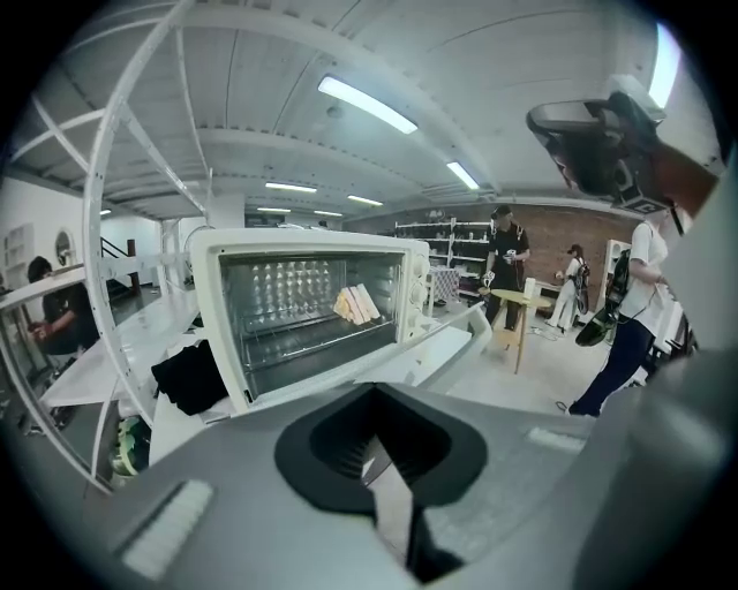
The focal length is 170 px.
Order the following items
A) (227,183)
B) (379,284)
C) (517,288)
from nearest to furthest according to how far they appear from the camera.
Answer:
1. (379,284)
2. (517,288)
3. (227,183)

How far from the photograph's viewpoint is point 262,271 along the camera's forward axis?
0.387m

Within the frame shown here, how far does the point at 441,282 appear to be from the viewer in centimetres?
255.8

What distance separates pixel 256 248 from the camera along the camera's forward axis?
171mm

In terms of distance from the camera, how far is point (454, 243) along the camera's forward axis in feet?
13.251

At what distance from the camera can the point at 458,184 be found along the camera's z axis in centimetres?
344.4

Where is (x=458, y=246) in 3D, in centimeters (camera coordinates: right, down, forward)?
(219.1, -129.4, 399.3)

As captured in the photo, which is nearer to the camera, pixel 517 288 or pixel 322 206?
pixel 517 288

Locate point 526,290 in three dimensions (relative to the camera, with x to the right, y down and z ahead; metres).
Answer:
(1.401, -0.060, 1.260)

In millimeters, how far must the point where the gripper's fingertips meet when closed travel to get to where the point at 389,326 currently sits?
306

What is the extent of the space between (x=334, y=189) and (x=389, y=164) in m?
1.905

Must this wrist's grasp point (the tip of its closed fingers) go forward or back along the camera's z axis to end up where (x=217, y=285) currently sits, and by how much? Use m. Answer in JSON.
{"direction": "forward", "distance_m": 0.044}

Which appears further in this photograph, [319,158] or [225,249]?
[319,158]

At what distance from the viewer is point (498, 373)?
4.509 ft

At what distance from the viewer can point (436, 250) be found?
444.0 cm

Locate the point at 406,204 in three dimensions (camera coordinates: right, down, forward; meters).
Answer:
(1.057, -2.766, 4.740)

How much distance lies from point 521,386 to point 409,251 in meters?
1.768

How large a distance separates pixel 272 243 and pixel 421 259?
0.289 metres

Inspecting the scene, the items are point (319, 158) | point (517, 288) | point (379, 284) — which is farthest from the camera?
point (319, 158)

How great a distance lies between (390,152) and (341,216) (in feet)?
8.921

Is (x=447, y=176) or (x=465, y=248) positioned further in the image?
(x=465, y=248)

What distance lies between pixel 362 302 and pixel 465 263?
14.420 ft

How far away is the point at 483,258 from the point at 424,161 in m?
2.466

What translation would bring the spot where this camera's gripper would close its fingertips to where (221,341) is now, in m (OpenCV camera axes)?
(-0.181, -0.002, 0.053)

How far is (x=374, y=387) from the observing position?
0.317ft

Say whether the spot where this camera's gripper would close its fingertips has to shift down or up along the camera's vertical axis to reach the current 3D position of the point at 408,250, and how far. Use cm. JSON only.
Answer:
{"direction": "up", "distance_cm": 15.0}

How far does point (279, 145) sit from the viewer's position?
6.767 feet
